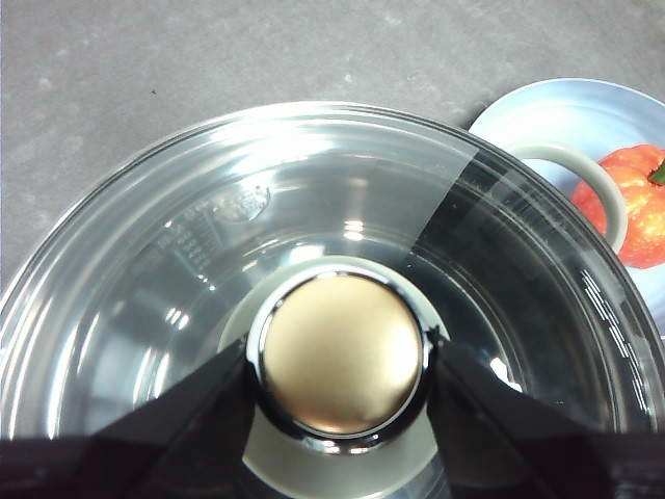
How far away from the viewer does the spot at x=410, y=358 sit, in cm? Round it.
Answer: 11 cm.
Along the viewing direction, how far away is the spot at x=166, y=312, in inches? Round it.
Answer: 9 in.
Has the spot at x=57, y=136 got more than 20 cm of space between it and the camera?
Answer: Yep.
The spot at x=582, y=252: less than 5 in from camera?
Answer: Nope.
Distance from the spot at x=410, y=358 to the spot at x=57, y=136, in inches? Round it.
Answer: 15 in.
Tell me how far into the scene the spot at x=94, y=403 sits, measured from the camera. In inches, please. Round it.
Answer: 7 in.
